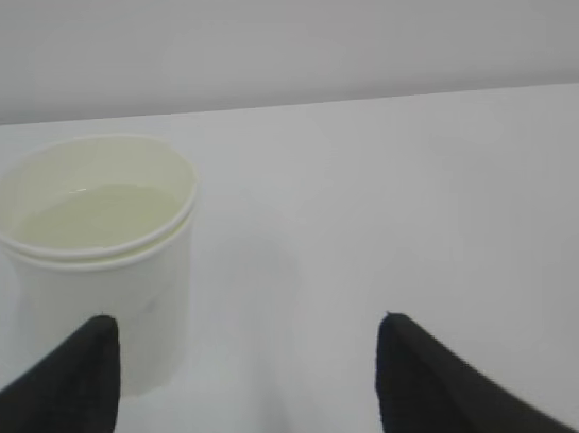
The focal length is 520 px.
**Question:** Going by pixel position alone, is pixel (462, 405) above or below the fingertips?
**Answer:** below

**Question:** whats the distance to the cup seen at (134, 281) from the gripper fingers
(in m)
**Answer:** 0.061 meters

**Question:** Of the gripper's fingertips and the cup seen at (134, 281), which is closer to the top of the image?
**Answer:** the cup seen at (134, 281)

